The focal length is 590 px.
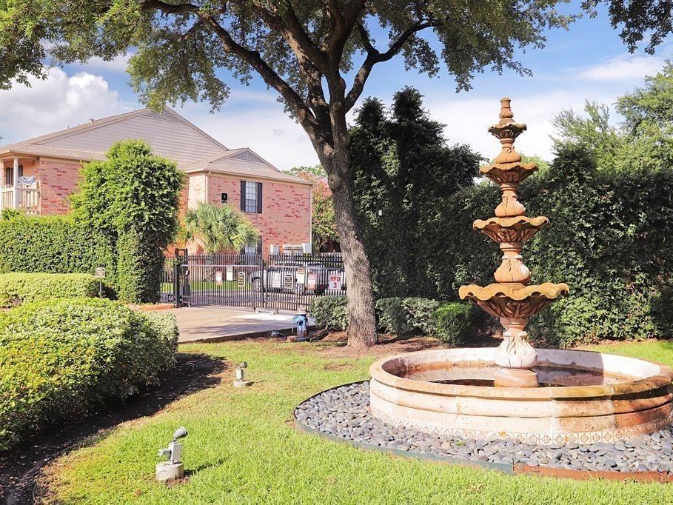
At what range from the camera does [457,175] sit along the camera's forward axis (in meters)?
13.7

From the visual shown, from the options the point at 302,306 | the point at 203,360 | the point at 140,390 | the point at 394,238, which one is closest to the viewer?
the point at 140,390

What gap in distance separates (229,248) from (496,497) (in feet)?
83.8

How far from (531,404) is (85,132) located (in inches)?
1237

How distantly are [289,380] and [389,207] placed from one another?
6671 millimetres

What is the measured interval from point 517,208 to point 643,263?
602 cm

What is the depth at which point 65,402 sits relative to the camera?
6.24 metres

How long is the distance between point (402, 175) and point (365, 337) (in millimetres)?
4318

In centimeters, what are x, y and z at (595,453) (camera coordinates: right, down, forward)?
(222, 172, 503)

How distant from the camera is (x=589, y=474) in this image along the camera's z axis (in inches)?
179

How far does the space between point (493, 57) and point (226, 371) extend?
389 inches

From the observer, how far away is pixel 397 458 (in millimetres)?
4984

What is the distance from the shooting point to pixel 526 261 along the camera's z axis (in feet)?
38.6

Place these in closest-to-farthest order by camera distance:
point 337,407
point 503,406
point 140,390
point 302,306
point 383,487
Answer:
point 383,487 → point 503,406 → point 337,407 → point 140,390 → point 302,306

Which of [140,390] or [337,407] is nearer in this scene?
[337,407]

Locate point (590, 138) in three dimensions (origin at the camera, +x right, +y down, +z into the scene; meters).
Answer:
(13.67, -6.12, 31.69)

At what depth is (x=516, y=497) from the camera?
407 cm

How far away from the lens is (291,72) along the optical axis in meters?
15.7

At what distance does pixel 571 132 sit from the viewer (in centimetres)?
3268

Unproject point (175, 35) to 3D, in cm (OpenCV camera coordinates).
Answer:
(-401, -538, 1463)

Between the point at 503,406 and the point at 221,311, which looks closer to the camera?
the point at 503,406

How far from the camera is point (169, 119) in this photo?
115 ft

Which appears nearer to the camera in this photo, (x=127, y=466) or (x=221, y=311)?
(x=127, y=466)
